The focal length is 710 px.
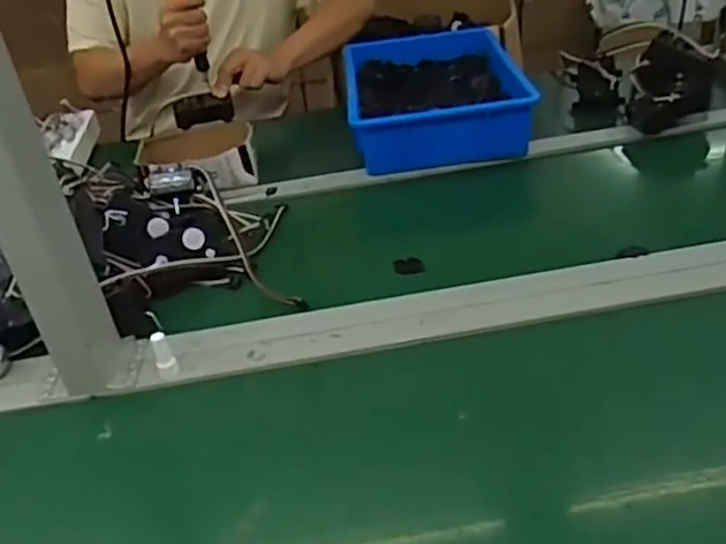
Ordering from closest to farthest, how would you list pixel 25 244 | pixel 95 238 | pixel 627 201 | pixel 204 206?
pixel 25 244 → pixel 95 238 → pixel 204 206 → pixel 627 201

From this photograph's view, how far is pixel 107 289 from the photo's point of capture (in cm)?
78.6

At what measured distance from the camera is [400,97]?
4.181 feet

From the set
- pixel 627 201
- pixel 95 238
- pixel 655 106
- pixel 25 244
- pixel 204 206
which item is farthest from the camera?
pixel 627 201

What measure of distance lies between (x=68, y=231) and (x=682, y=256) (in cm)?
65.2

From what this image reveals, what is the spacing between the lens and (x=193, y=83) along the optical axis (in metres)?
1.460

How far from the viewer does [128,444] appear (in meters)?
0.694

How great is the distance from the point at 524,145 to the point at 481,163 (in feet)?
0.231

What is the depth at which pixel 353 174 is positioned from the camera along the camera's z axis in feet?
3.563

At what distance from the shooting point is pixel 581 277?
0.785 m

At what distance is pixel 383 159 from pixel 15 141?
571mm

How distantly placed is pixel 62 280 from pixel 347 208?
0.476 m

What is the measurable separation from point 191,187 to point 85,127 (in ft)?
1.467

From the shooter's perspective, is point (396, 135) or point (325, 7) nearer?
point (396, 135)

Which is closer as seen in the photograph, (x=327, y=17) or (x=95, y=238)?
(x=95, y=238)

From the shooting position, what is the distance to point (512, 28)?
1427 millimetres

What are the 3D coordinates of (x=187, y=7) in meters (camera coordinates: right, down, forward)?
(-0.285, -0.429, 1.159)

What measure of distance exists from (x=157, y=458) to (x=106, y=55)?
0.899m

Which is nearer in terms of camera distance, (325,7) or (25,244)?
(25,244)

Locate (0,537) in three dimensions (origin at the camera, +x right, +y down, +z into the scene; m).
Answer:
(-0.348, 0.255, 0.686)

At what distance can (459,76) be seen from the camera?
1.322 m

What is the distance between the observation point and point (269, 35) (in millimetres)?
1445

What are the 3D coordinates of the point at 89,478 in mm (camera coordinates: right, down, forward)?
(-266, 201, 693)
